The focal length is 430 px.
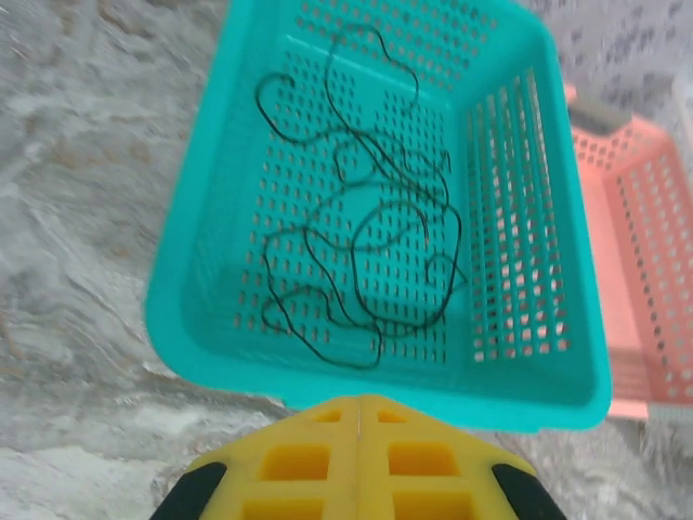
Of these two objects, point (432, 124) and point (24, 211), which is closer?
point (24, 211)

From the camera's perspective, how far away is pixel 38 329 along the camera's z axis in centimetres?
23.5

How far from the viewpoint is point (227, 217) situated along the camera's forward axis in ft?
0.931

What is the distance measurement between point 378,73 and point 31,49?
276mm

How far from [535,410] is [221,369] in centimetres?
16.4

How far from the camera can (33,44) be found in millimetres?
290

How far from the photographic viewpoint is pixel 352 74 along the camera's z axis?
399 mm

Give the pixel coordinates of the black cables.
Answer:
[363, 244]

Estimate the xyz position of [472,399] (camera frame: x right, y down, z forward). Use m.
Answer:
(0.060, 0.069, 0.211)

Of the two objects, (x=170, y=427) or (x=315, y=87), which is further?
(x=315, y=87)

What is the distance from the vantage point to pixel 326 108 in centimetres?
37.2

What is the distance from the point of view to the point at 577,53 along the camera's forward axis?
47.2 cm

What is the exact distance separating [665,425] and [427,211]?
32.1 centimetres

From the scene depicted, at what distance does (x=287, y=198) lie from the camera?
1.063 feet

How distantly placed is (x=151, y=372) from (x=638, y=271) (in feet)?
1.559

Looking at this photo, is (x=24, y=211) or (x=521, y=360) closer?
(x=24, y=211)

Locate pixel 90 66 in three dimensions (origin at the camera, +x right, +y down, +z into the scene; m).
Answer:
(-0.187, -0.139, 0.301)

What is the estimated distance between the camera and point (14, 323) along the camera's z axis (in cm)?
23.2
